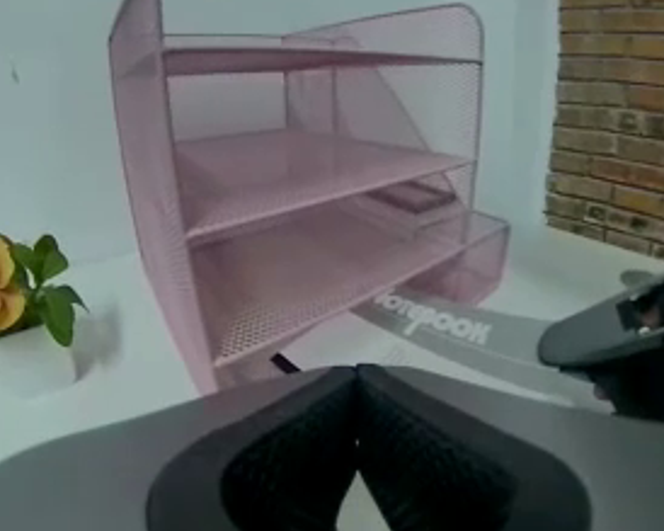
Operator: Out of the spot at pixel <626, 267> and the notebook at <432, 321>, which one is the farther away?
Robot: The spot at pixel <626, 267>
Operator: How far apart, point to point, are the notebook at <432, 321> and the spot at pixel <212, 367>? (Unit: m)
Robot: Roughly 0.187 m
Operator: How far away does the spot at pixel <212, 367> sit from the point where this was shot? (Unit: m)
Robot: Roughly 0.186 m
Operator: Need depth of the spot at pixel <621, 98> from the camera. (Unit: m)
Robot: Roughly 0.606 m
